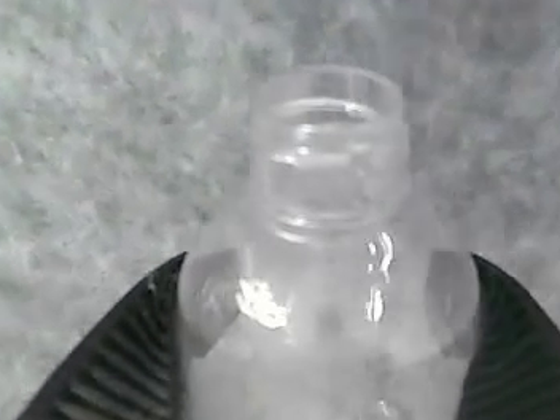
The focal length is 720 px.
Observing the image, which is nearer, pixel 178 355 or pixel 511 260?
pixel 178 355

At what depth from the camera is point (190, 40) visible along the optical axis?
0.124 metres

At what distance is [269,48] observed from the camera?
123 millimetres

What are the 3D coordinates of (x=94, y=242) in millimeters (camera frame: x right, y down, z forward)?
(-36, 6, 146)

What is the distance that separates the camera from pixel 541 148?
12.0 cm

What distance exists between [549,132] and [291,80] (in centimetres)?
4.5

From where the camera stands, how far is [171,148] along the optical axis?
134 millimetres

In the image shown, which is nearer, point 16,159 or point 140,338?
point 140,338

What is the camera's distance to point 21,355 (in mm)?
162

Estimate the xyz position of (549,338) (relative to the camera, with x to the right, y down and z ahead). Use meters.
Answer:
(0.039, 0.019, 0.103)

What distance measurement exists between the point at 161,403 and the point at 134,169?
0.052 metres

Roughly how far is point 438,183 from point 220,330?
4.6 cm

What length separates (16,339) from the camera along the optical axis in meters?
0.160

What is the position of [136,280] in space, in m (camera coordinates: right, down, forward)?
(-0.028, 0.014, 0.148)

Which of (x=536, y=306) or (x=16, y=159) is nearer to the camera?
(x=536, y=306)

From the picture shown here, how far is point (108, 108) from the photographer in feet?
0.435

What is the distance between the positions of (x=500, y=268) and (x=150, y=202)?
2.62 inches

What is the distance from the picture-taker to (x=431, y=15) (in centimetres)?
11.5

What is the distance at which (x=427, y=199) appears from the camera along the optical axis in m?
0.129

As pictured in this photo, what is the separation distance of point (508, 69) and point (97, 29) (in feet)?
0.231
